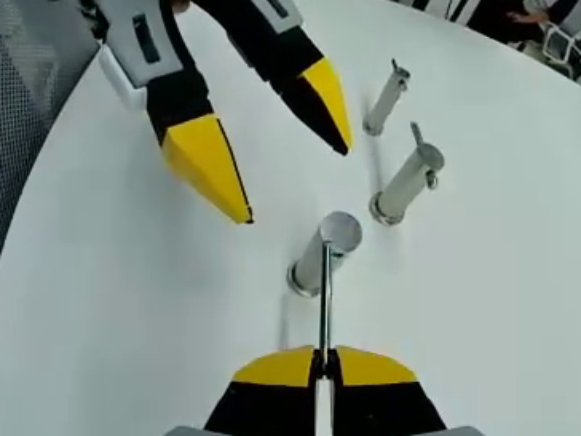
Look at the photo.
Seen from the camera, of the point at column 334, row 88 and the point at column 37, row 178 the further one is the point at column 37, row 178.
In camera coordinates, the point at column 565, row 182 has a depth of twelve inches.
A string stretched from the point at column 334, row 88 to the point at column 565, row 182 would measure fourteen inches.
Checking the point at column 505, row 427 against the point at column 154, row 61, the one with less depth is the point at column 154, row 61.
